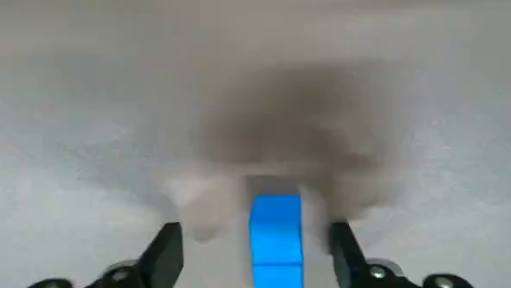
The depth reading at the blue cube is 12.0 centimetres.
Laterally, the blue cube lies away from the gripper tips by 0.9 centimetres right.
